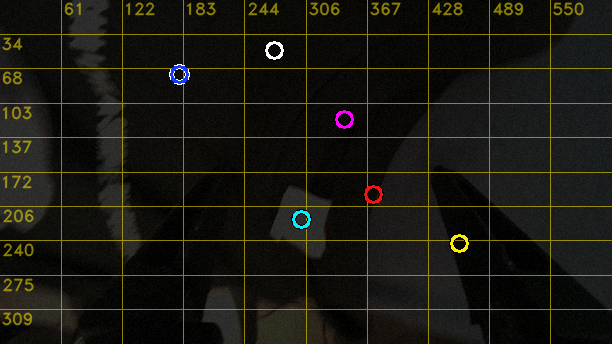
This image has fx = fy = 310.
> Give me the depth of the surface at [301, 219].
approx. 12.9 centimeters
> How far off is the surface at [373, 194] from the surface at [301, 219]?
approx. 3.2 centimeters
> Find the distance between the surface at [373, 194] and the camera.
approx. 12.0 centimeters
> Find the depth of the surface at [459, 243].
approx. 9.5 centimeters
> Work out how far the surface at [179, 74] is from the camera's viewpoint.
approx. 10.5 centimeters
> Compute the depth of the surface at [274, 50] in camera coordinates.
approx. 9.7 centimeters
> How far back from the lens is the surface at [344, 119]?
approx. 10.4 centimeters
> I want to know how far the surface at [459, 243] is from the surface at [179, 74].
approx. 10.7 centimeters
